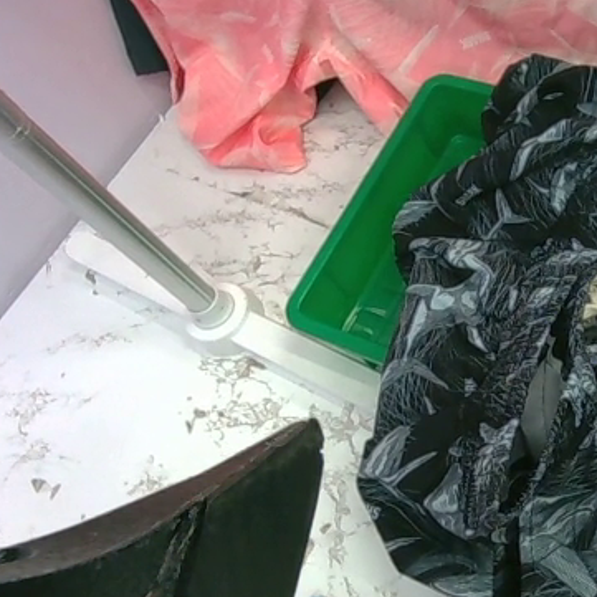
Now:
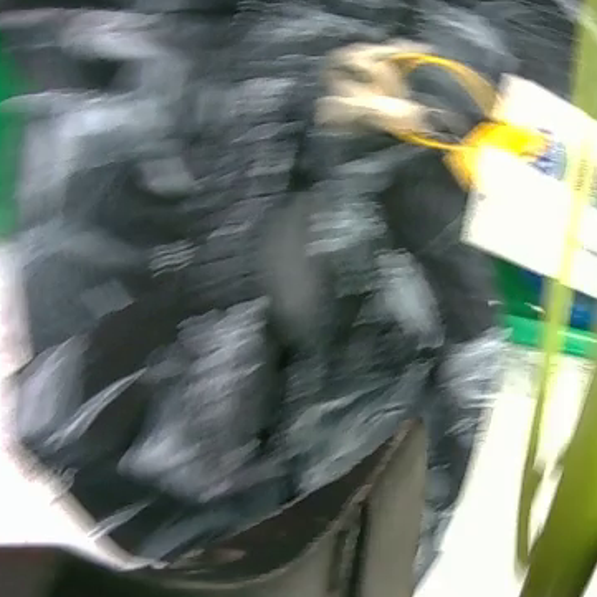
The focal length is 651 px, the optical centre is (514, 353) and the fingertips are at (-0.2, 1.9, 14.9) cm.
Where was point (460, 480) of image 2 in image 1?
out of view
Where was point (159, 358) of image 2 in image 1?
[458, 443]
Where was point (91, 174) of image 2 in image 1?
[431, 333]
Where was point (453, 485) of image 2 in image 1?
out of view
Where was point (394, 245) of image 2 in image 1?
out of view
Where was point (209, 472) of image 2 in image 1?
[466, 520]
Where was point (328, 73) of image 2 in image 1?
[584, 288]
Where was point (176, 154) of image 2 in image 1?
[478, 326]
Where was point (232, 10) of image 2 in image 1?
[528, 242]
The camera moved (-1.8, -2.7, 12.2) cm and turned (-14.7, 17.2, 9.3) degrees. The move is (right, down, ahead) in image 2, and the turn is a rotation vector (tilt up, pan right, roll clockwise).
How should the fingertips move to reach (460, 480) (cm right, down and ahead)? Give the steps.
In image 1: out of view, so can't triangulate
Depth ≈ 26.7 cm
Right of the camera = (x - centre x) * depth / focal length = (460 - 514) * 26.7 / 651 = -2.2 cm
Down from the camera = (y - centre y) * depth / focal length = (480 - 353) * 26.7 / 651 = 5.2 cm
From the fingertips = (right, down, depth) - fingertips = (-2.2, 5.2, 26.7) - (-0.2, 1.9, 14.9) = (-2.0, 3.3, 11.8) cm
Between the fingers? no
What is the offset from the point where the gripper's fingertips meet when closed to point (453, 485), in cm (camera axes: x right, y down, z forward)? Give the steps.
In image 1: out of view, so can't triangulate
Depth ≈ 26.4 cm
Right of the camera = (x - centre x) * depth / focal length = (453 - 514) * 26.4 / 651 = -2.5 cm
Down from the camera = (y - centre y) * depth / focal length = (485 - 353) * 26.4 / 651 = 5.4 cm
From the fingertips = (right, down, depth) - fingertips = (-2.5, 5.4, 26.4) - (-0.2, 1.9, 14.9) = (-2.3, 3.5, 11.5) cm
Between the fingers? no
